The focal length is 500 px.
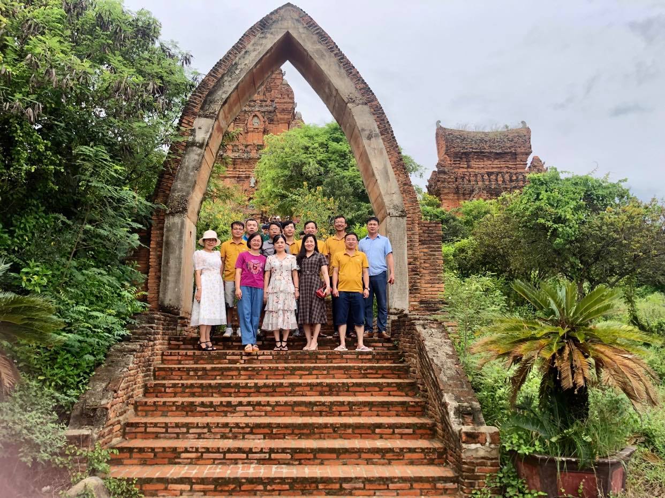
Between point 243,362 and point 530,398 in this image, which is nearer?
point 530,398

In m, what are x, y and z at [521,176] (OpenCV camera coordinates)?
(10.54, -4.03, 27.70)

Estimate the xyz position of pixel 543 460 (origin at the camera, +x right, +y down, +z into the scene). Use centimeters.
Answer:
(189, 190, 446)

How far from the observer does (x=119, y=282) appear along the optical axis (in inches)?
268

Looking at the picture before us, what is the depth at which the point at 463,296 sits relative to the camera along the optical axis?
8.46 meters

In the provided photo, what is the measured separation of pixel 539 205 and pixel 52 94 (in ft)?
42.3

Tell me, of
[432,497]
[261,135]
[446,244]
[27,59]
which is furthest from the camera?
[261,135]

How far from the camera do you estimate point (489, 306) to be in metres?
8.42

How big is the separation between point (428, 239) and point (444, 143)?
21183 mm

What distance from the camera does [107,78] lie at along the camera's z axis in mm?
6539

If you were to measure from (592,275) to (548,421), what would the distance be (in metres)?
11.3

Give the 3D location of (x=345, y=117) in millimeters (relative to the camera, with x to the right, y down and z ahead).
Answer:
(252, -2532, 9539)

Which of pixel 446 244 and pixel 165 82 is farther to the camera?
pixel 446 244

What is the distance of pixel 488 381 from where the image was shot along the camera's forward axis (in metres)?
6.17

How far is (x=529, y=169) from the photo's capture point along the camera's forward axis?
28203 millimetres

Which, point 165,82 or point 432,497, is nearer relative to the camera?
point 432,497

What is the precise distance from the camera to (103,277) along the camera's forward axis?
20.0 ft

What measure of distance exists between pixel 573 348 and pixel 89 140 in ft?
20.2

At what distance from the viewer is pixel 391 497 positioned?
4.52 meters

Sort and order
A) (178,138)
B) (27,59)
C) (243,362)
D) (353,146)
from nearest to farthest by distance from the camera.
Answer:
1. (27,59)
2. (243,362)
3. (178,138)
4. (353,146)

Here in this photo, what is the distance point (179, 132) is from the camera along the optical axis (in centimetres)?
857

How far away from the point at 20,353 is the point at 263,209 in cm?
1799

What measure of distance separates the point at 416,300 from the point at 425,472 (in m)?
4.07
